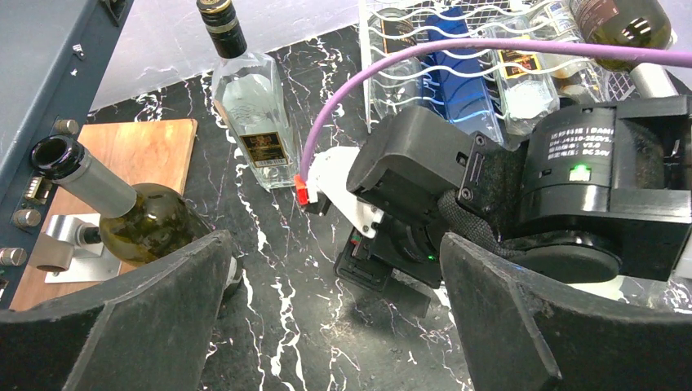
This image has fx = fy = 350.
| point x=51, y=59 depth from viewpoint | 23cm |
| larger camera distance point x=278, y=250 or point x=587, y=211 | Point x=278, y=250 |
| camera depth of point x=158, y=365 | 9cm |
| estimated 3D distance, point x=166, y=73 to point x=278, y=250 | 39cm |
